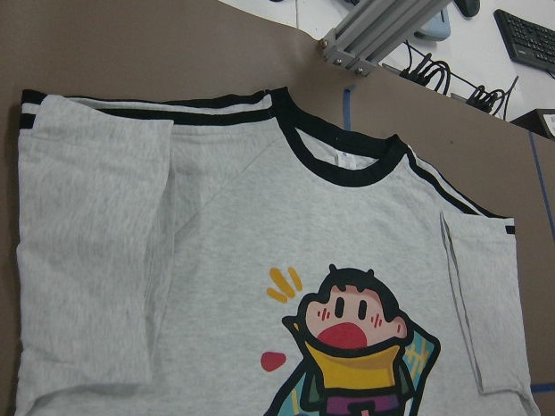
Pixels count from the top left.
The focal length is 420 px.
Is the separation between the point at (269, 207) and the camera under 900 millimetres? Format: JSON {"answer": true}
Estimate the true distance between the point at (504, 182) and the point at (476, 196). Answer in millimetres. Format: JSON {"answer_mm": 83}
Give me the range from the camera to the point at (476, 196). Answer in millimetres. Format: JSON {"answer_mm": 568}
